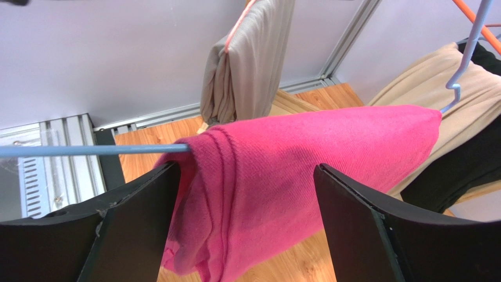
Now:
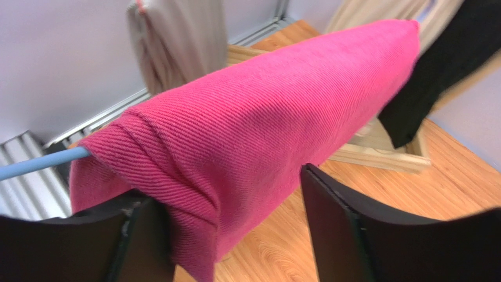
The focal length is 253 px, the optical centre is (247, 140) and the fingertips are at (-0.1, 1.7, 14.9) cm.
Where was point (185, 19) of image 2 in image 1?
[254, 64]
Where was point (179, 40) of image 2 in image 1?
[243, 79]
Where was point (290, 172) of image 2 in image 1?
[309, 216]
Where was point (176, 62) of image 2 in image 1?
[234, 94]
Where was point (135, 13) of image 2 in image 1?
[220, 51]
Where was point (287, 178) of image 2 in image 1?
[304, 221]
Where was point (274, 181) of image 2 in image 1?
[294, 218]
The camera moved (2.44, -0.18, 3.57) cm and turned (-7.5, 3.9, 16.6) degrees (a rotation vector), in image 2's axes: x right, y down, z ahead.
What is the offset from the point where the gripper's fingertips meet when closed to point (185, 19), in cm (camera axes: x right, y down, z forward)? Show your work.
In image 1: (254, 64)
Lens distortion: small
Without the rotation = (254, 64) rotated by (7.5, -3.9, -16.6) degrees = (209, 30)
Disparity in x = 209 − 185 = 24 px
Pixels from centre = 209 − 247 = -38 px
Depth = (focal length × move right − pixels from centre × move ahead) ÷ disparity = (253 × 2.44 − (-38) × 3.57) ÷ 24 = (617.32 − (-135.66)) ÷ 24 = 752.98 ÷ 24 = 31.4 cm
Right of the camera = (x − centre x) × depth ÷ focal length = (185 − 247) × 31.4 ÷ 253 = -7.7 cm
Down from the camera = (y − centre y) × depth ÷ focal length = (19 − 140) × 31.4 ÷ 253 = -15.0 cm
From the fingertips = (right, down, depth) − fingertips = (-7.7, -15.0, 31.4) − (-0.1, 1.7, 14.9) = (-7.6, -16.7, 16.5) cm
If I closed now, would that point be between the fingertips? no
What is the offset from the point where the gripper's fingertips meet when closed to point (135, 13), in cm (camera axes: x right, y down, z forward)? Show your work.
In image 1: (220, 51)
Lens distortion: small
Without the rotation = (220, 51) rotated by (7.5, -3.9, -16.6) degrees = (170, 26)
Disparity in x = 170 − 135 = 35 px
Pixels from centre = 170 − 247 = -77 px
Depth = (focal length × move right − pixels from centre × move ahead) ÷ disparity = (253 × 2.44 − (-77) × 3.57) ÷ 35 = (617.32 − (-274.89)) ÷ 35 = 892.21 ÷ 35 = 25.5 cm
Right of the camera = (x − centre x) × depth ÷ focal length = (135 − 247) × 25.5 ÷ 253 = -11.3 cm
Down from the camera = (y − centre y) × depth ÷ focal length = (13 − 140) × 25.5 ÷ 253 = -12.8 cm
From the fingertips = (right, down, depth) − fingertips = (-11.3, -12.8, 25.5) − (-0.1, 1.7, 14.9) = (-11.2, -14.5, 10.6) cm
If I closed now, would that point be between the fingertips? no
